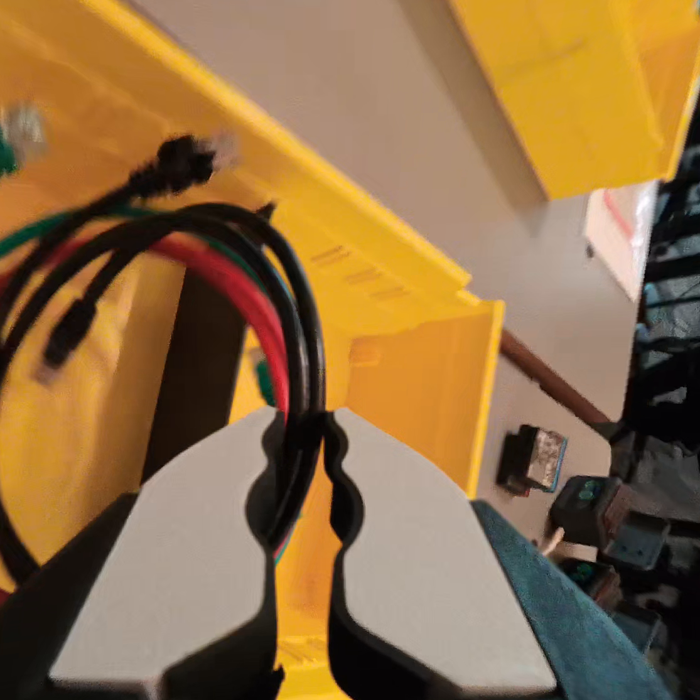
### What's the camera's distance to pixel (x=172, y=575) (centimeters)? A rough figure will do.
7 centimeters

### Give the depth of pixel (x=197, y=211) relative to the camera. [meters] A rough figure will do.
0.17 meters

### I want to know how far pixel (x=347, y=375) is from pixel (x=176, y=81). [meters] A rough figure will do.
0.21 meters

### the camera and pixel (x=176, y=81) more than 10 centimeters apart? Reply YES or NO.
YES

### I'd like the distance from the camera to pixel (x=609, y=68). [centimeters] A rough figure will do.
45 centimeters

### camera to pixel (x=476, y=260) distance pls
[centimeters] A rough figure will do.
47 centimeters

